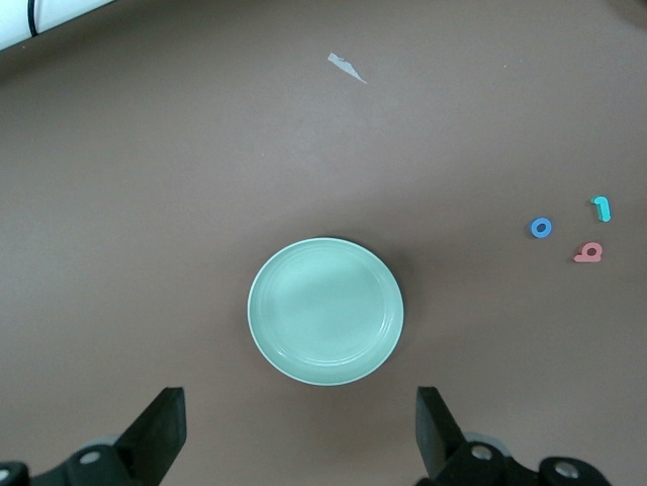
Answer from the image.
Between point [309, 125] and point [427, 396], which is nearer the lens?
Depth-wise, of point [427, 396] and point [309, 125], the nearer is point [427, 396].
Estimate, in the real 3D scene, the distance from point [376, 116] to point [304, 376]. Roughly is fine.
The real-world distance between point [376, 116] and point [304, 376] is approximately 34 cm.
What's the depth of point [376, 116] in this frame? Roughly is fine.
Relative to the camera, point [376, 116] sits at a depth of 47 cm.
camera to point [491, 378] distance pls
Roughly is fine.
The distance from the camera to point [491, 378] is 53 cm.
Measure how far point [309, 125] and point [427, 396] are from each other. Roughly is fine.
The straight-line distance between point [309, 125] and point [427, 396] is 39 cm.
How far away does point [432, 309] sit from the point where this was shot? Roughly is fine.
Point [432, 309] sits 51 cm from the camera.
